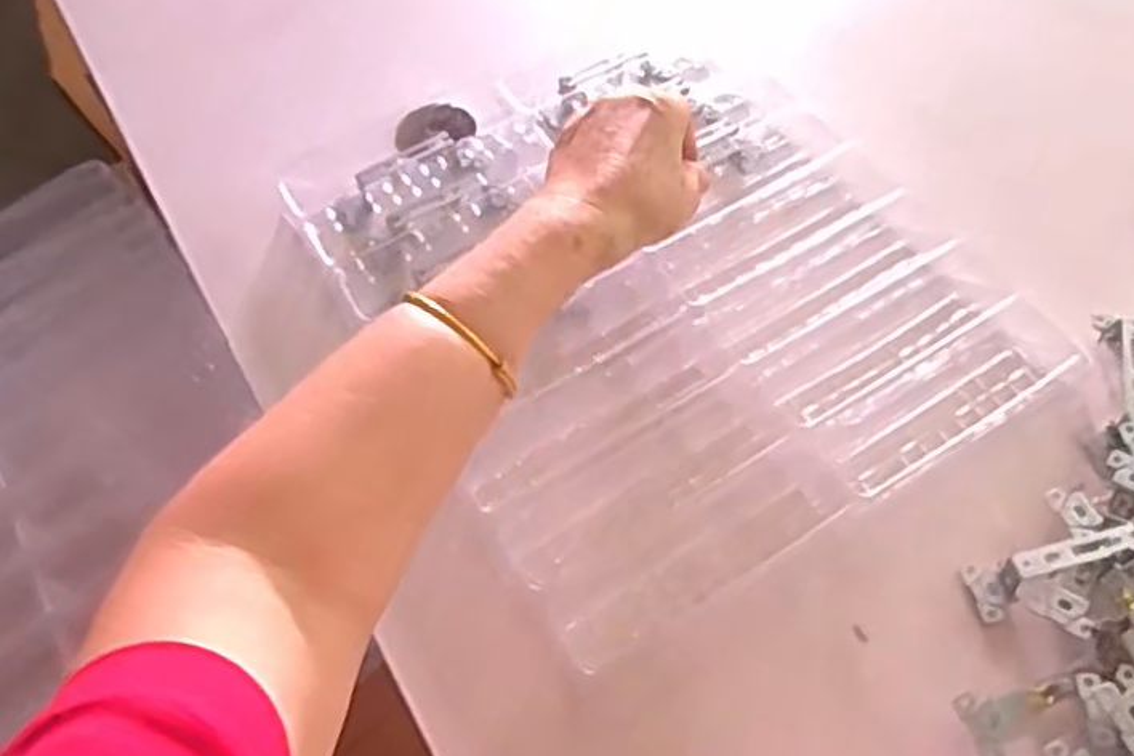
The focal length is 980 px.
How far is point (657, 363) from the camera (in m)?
0.618
